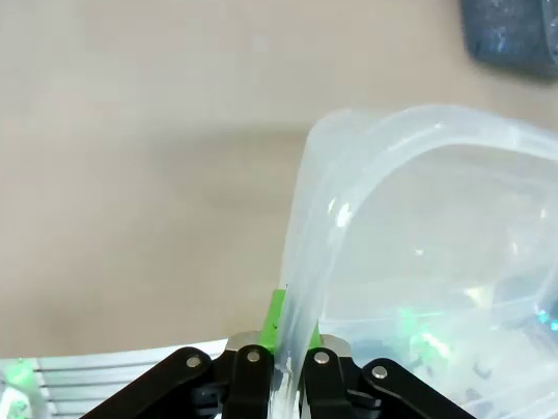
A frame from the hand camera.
measured depth of pixel (239, 83):
32 centimeters.
pixel (12, 132) camera range:
26 centimeters.
pixel (22, 256) depth:
27 centimeters.
measured distance pixel (77, 337) to pixel (326, 80):
33 centimeters.
pixel (326, 80) depth estimate:
33 centimeters.
pixel (12, 132) to pixel (239, 83) dist:
20 centimeters.
3D dist pixel (12, 205) to pixel (45, 335):
12 centimeters.
